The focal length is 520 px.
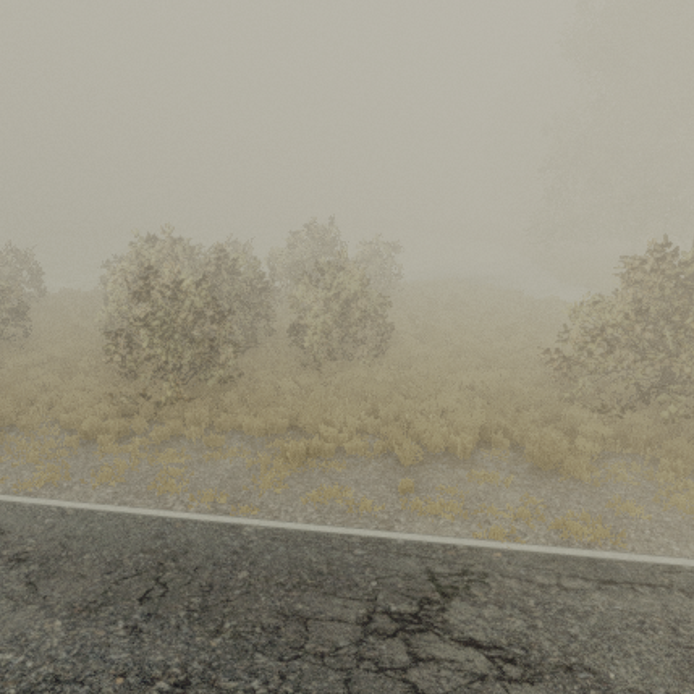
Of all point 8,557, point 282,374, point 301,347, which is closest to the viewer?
point 8,557

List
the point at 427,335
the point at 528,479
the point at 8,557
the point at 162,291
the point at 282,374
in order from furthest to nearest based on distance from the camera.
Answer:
the point at 427,335
the point at 282,374
the point at 162,291
the point at 528,479
the point at 8,557

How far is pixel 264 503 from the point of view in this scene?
316 inches

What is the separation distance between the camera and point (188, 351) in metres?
11.9

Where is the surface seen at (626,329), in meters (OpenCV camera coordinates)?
(5.62, -0.29, 10.92)

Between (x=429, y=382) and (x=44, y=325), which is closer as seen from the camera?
(x=429, y=382)

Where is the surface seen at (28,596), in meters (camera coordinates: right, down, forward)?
(-3.78, 2.95, 5.61)

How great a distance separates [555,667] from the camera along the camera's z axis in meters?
4.87

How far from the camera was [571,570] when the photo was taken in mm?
6375

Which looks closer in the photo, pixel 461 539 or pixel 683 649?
pixel 683 649

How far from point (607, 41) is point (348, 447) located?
28.6m

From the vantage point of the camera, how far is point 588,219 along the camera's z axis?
34280mm

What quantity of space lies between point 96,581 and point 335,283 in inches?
395

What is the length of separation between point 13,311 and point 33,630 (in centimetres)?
1396

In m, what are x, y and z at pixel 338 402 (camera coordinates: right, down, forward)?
(-0.20, 1.27, 11.53)

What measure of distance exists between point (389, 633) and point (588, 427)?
6.28 metres

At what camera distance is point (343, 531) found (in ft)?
23.3

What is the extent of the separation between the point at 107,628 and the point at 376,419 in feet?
22.6

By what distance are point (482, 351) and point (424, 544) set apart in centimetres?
956

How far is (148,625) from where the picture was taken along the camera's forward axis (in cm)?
522

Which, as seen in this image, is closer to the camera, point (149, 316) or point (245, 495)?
point (245, 495)
